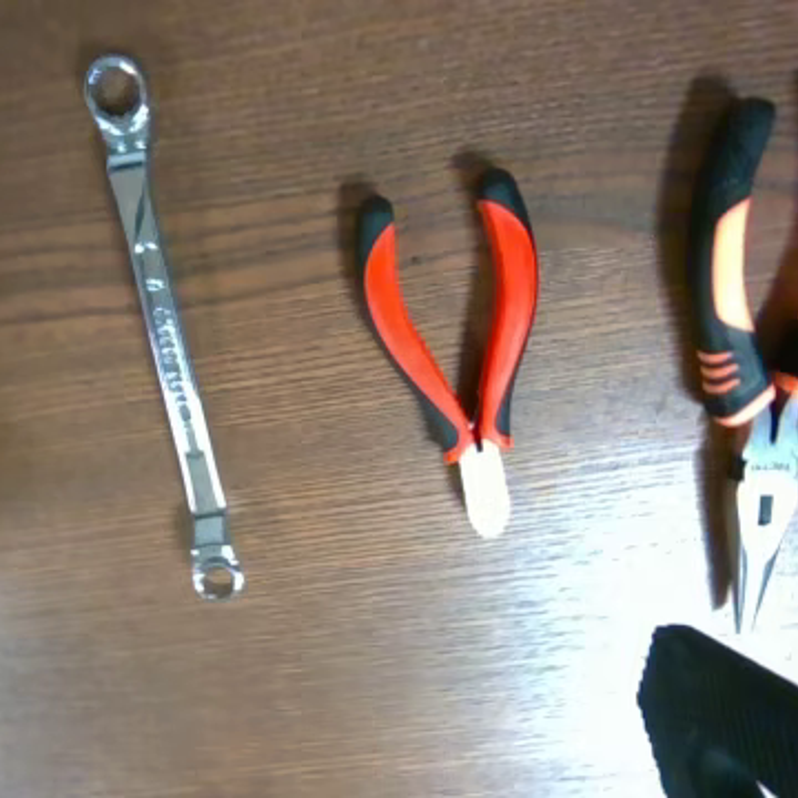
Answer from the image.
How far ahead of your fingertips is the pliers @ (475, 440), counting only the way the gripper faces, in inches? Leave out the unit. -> 4.9
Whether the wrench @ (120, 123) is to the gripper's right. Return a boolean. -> False
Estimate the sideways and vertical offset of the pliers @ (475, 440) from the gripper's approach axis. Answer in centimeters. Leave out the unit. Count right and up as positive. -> 5.5, -3.3
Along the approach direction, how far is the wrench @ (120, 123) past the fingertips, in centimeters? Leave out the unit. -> 14.3
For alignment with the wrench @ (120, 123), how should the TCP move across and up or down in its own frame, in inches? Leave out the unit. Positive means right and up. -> -2.0, 2.3
